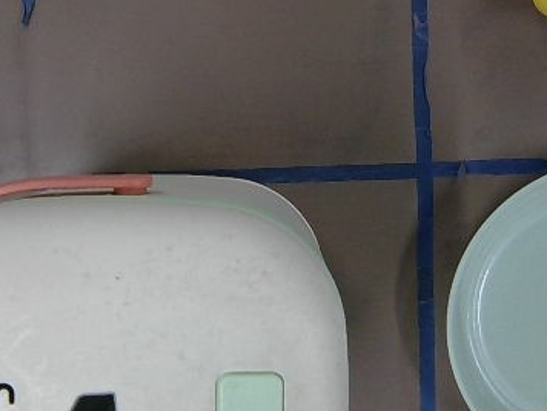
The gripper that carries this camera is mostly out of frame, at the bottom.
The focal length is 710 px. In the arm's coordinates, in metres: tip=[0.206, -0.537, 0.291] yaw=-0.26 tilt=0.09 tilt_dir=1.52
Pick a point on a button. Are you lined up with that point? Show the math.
Button: pixel (248, 396)
Where the gripper would land: (314, 293)
Gap right in the picture ≈ -0.027 m
Gap up in the picture ≈ -0.037 m
Picture right, in the arm's axes = (cos(yaw), sin(yaw)) = (cos(-0.26), sin(-0.26)) = (0.966, -0.257)
Picture up, in the arm's axes = (-sin(yaw), cos(yaw)) = (0.257, 0.966)
Move = gap right * picture right + gap up * picture up = -0.027 * (0.966, -0.257) + (-0.037) * (0.257, 0.966) = (-0.036, -0.029) m
Goal = tip + move = (0.206, -0.537) + (-0.036, -0.029) = (0.170, -0.566) m
Distance to move = sqrt((-0.036)^2 + (-0.029)^2) = 0.046 m
Lined up (within 0.02 m)? 0.046 >= 0.02, so no
